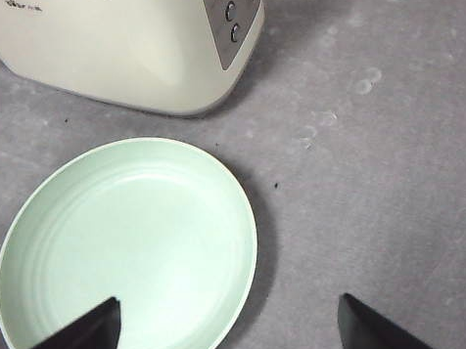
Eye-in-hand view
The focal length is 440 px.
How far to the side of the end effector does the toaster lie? Approximately 47 millimeters to the left.
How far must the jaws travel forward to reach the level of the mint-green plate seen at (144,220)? Around 223 millimeters forward.
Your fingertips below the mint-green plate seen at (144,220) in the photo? Yes.
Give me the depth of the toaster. The camera is 304 millimeters from the toaster.
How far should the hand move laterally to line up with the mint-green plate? Best guess: 69 millimeters to the left.
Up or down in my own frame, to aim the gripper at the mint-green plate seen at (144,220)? The gripper should go down.
